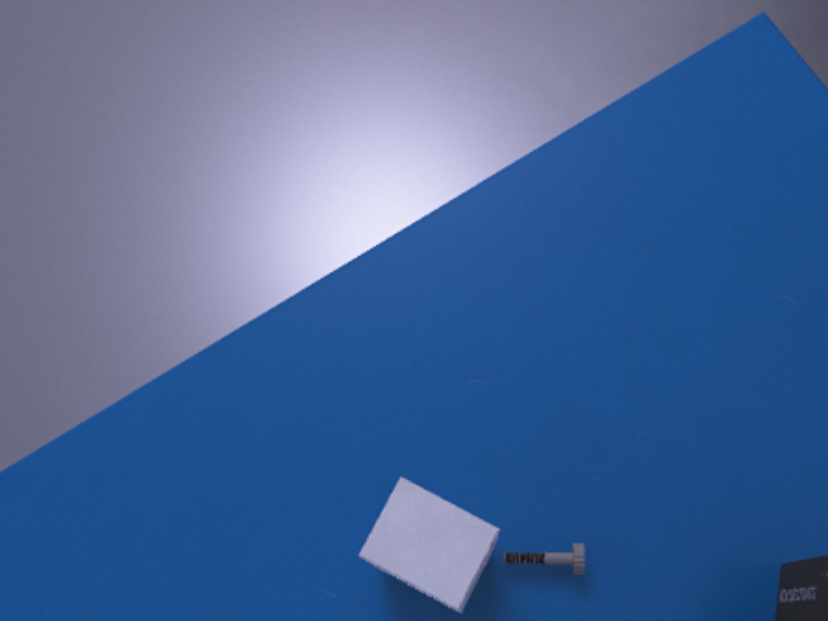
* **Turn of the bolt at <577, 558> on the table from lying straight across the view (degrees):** 1
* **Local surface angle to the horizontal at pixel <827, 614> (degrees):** 90
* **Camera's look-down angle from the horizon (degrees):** 73
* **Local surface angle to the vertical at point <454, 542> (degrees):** 90
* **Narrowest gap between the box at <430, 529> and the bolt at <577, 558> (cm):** 0.5
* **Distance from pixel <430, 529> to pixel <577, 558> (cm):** 11.4
